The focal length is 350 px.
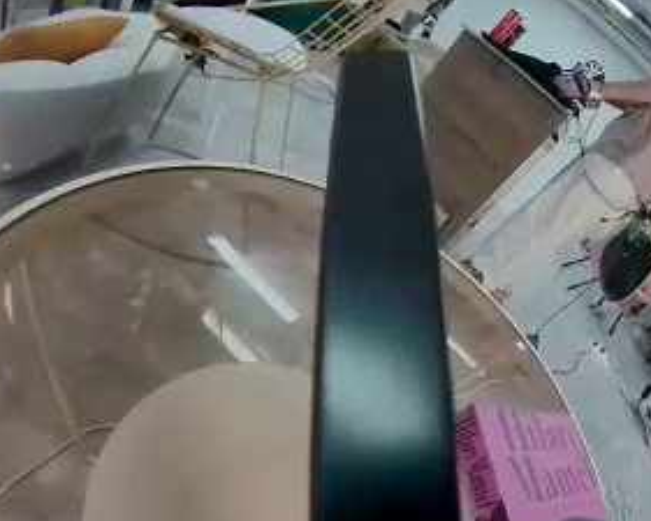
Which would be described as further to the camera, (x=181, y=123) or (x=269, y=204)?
(x=181, y=123)

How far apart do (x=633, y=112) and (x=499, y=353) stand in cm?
104.6

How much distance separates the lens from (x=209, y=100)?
1577 mm

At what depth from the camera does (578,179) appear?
0.977 meters

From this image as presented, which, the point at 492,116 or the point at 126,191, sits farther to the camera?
the point at 492,116

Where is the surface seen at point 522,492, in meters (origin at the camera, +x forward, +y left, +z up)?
(0.180, -0.134, -0.154)

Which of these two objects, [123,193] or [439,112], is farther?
[439,112]

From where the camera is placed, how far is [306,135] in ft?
5.774

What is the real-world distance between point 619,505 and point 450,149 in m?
1.702

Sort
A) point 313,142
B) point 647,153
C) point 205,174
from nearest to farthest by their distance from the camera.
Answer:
point 205,174 → point 647,153 → point 313,142

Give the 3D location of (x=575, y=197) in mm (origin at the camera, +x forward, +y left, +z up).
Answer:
(992, -778, 247)

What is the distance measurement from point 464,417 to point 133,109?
3.329 ft

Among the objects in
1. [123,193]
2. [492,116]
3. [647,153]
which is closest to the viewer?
[123,193]

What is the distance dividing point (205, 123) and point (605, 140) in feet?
4.586

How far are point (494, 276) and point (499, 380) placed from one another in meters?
0.925

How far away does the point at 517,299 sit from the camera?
1748 mm

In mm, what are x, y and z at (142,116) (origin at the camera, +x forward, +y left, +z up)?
(960, 495, 406)

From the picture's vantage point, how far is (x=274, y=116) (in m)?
1.754

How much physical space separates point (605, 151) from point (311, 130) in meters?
1.328

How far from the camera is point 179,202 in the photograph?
34.0 cm

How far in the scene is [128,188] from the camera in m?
0.299

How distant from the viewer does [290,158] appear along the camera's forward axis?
150.5 centimetres

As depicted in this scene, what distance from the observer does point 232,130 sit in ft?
4.820
